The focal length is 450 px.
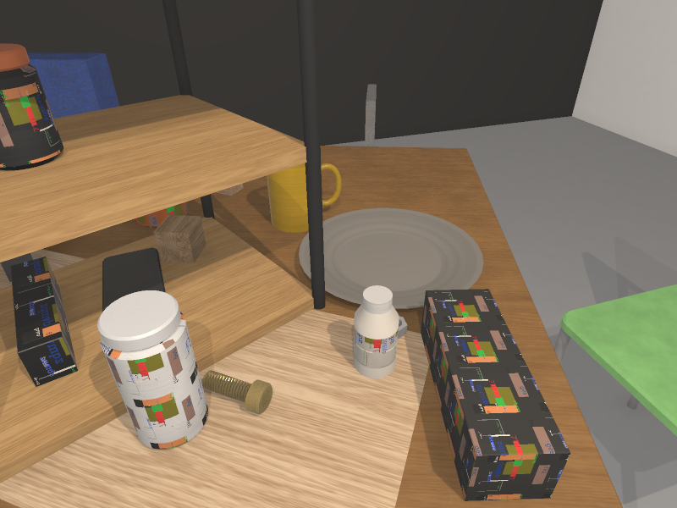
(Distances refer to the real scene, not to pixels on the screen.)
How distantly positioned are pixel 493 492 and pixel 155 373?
29.4cm

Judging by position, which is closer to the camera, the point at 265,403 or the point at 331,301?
the point at 265,403

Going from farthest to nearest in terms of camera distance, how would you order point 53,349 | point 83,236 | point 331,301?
point 83,236 > point 331,301 > point 53,349

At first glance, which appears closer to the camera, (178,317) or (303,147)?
(178,317)

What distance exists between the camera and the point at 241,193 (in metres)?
0.884

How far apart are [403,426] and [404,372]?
0.070 metres

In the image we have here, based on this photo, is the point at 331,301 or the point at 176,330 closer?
the point at 176,330

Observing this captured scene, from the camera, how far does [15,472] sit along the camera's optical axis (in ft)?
1.326

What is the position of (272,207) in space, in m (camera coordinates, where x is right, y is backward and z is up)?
(-0.108, -0.750, 0.078)

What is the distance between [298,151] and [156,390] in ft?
0.861

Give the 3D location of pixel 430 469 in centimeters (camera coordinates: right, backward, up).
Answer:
(8.2, -40.6, -19.3)

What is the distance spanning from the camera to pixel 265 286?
60.5cm

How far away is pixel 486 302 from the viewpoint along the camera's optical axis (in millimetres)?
497

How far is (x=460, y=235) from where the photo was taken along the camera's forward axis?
2.322 feet

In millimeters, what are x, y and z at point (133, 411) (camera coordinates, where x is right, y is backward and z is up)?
(-178, -393, -136)

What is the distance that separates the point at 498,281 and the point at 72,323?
0.556 meters

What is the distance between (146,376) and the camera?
36.6 cm

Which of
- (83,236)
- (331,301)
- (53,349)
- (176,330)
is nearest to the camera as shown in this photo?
(176,330)

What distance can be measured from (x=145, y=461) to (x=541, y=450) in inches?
13.43

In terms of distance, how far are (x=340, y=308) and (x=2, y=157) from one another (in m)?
0.391

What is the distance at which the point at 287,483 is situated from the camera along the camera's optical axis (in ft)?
1.299

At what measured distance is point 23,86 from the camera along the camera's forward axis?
401mm

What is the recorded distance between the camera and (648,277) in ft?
6.448
